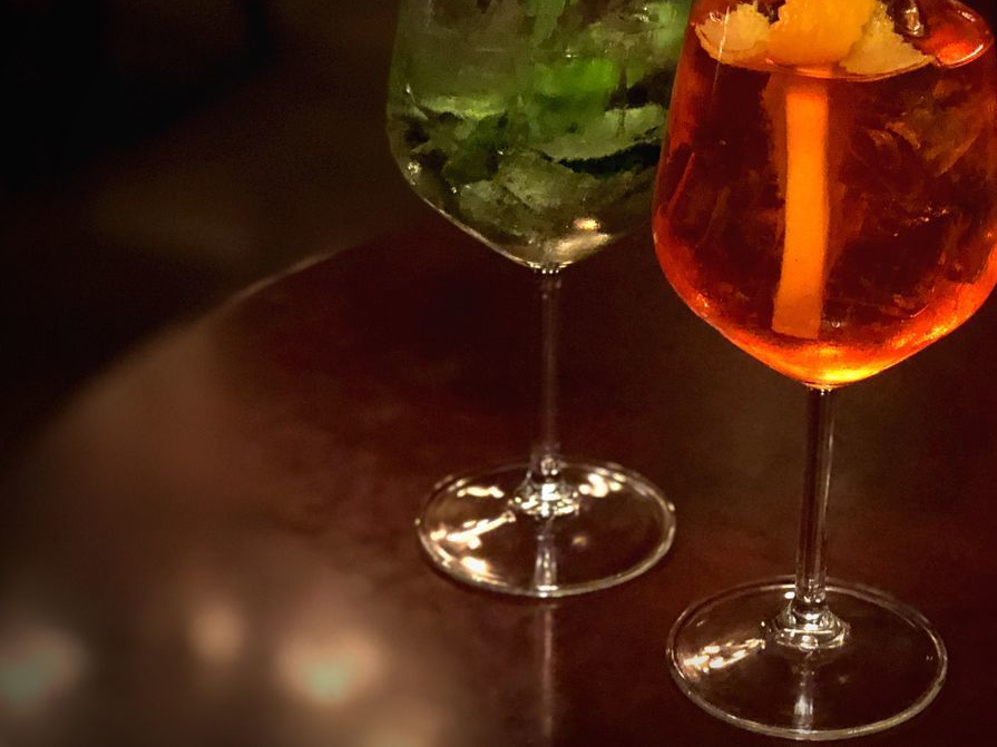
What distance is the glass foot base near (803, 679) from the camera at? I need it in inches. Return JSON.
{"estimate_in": 31.3}

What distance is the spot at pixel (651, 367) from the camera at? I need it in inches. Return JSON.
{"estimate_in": 37.2}

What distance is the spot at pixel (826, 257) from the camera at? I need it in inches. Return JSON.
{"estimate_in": 29.5}

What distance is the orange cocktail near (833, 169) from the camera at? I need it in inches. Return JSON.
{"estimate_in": 29.3}

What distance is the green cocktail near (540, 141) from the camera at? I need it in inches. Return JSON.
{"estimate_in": 32.2}

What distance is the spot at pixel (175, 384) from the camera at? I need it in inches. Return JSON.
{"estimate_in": 36.2}

